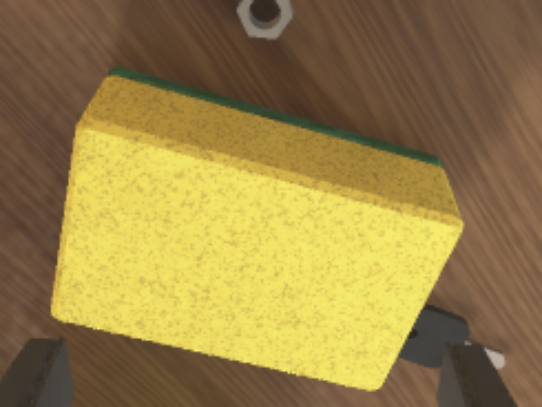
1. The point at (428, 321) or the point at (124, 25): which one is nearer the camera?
point at (124, 25)
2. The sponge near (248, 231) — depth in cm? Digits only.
18.7
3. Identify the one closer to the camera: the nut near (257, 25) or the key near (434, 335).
nut
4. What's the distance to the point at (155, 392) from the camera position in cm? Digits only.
27.2
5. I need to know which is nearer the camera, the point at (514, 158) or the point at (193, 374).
point at (514, 158)
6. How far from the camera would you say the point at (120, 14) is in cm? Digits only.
19.9
